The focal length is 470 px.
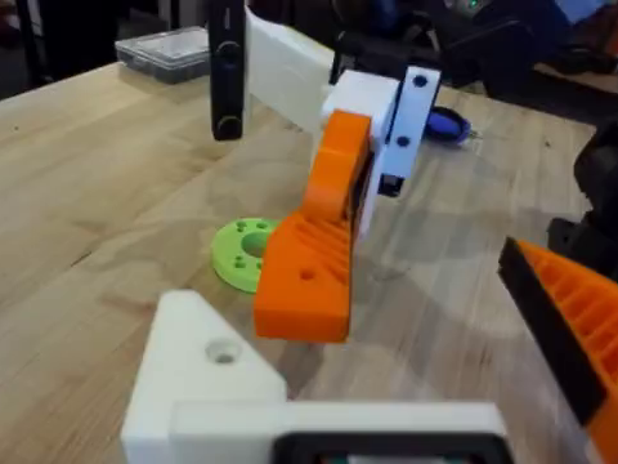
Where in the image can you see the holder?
(197, 374)

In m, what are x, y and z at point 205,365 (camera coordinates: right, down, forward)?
(-0.023, 0.030, 0.104)

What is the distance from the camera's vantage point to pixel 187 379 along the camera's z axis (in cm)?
10.0

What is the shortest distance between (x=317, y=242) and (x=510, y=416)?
0.804ft

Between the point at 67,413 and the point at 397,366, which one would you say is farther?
the point at 397,366

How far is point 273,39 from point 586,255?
33.1cm

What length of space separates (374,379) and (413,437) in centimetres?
27.7

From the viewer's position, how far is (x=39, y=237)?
1.347 feet

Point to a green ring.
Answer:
[242,251]

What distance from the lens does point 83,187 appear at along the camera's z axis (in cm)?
48.1

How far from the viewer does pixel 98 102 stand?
646 millimetres

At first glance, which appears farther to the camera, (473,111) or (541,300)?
(473,111)

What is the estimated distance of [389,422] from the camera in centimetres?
8.3

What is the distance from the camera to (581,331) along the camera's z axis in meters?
0.131

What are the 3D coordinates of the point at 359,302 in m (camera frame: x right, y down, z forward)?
(0.044, 0.061, 0.409)

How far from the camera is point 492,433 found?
0.083m

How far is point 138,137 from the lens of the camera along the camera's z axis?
58.3 centimetres

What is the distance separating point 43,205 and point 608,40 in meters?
2.326

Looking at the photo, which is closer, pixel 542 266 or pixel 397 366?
pixel 542 266
